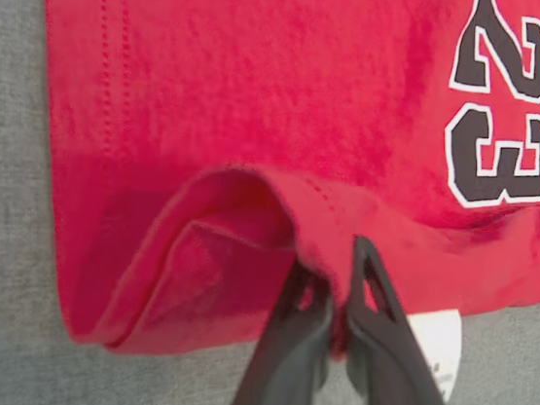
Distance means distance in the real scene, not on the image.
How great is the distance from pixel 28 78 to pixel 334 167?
0.087 m

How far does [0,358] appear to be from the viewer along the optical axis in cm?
11.3

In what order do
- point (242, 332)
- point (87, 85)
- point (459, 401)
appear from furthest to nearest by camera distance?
point (459, 401) → point (242, 332) → point (87, 85)

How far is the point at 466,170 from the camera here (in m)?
0.186

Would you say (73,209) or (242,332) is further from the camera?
(242,332)

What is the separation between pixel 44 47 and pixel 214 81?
40 millimetres

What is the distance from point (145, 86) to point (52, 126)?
0.077 feet

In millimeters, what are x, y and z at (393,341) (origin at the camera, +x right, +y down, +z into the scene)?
(19, 22, 73)

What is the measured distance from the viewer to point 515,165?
8.08 inches

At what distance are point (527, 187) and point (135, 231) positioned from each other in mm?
179

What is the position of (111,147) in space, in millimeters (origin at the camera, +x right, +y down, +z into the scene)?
(-38, -13, 119)

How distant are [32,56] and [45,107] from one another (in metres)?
0.011

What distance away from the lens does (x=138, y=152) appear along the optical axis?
0.402 feet

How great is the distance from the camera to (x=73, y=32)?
11.3cm

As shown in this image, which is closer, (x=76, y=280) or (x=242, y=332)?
(x=76, y=280)

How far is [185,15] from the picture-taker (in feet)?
0.412

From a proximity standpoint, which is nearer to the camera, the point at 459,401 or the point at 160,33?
the point at 160,33

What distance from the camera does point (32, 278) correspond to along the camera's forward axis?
0.115 meters

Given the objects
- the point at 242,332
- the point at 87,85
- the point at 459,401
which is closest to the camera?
the point at 87,85

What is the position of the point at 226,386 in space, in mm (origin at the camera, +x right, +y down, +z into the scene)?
(-14, 57, 145)

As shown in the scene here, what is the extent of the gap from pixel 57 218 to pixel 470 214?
15.2 cm

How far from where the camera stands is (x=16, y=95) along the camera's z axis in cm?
11.1

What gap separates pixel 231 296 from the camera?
132 mm
